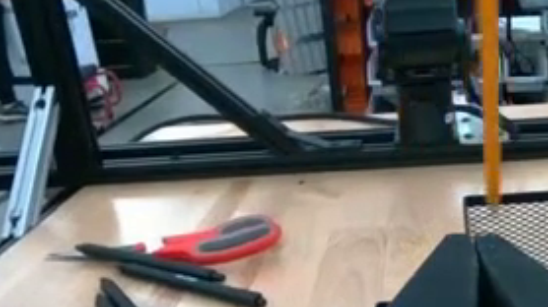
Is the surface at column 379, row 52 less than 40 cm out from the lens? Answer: no
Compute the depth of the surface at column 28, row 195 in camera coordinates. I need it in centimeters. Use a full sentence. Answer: The distance between the lens and the surface at column 28, row 195 is 63.5 cm.
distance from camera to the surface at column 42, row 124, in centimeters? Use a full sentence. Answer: Seen from the camera, the surface at column 42, row 124 lies at a depth of 66.4 cm.
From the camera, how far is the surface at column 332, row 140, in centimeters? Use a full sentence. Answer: The estimated depth of the surface at column 332, row 140 from the camera is 68.6 cm.
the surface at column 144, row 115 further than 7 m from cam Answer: no
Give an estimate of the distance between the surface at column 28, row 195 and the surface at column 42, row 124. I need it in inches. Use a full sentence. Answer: The vector from the surface at column 28, row 195 to the surface at column 42, row 124 has a length of 2.8 in.
